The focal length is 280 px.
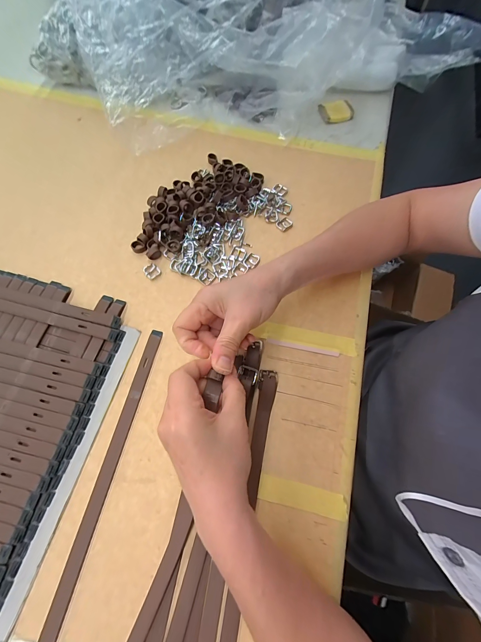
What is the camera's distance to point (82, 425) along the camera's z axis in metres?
0.322

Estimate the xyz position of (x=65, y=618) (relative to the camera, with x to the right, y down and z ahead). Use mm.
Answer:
(-166, 282, 266)

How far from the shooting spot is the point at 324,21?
38.8cm

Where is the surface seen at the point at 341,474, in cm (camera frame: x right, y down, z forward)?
(11.0, 16.7, 30.5)

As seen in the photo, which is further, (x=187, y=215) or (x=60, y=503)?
(x=187, y=215)

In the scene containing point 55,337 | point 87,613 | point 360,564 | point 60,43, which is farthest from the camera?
point 60,43

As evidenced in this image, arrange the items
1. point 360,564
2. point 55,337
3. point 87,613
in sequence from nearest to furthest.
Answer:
point 87,613 < point 55,337 < point 360,564

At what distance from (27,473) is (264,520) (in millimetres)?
255

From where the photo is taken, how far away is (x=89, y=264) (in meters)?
0.397

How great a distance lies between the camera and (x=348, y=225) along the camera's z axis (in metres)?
0.335

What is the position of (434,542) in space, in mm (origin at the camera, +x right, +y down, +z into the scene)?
(109, 124, 158)

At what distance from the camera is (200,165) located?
1.542 ft

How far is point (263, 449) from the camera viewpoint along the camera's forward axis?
1.036ft

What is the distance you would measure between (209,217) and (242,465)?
33.2cm

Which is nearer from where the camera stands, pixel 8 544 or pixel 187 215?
pixel 8 544

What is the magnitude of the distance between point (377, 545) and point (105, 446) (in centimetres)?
39.2

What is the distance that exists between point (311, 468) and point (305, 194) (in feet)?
1.291

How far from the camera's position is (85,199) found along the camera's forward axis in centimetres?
43.5

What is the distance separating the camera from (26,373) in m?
0.332

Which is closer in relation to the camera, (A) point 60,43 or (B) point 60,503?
(B) point 60,503

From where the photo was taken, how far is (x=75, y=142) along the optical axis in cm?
47.3

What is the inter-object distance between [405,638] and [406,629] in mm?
14

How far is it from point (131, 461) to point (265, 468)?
5.89 inches
